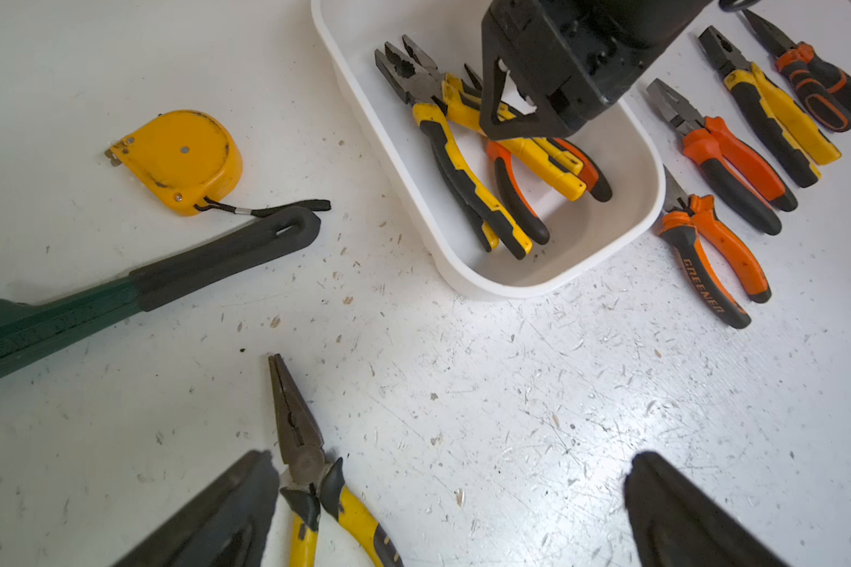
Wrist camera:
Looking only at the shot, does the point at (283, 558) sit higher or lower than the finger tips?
In the shot, the point at (283, 558) appears lower than the finger tips.
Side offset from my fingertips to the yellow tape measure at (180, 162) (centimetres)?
It comes to 17.0 centimetres left.
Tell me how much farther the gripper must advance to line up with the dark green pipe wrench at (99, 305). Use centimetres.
Close to 10.9 centimetres.
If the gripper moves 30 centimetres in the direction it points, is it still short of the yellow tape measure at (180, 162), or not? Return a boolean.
False
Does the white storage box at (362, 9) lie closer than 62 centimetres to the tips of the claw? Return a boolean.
True
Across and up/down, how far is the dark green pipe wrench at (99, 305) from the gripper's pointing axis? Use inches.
Move 7.8 inches left and 1.0 inches down.
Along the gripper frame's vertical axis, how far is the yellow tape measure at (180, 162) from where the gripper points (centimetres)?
The gripper should go 3.5 centimetres up.
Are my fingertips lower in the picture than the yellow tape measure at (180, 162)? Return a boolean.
True.
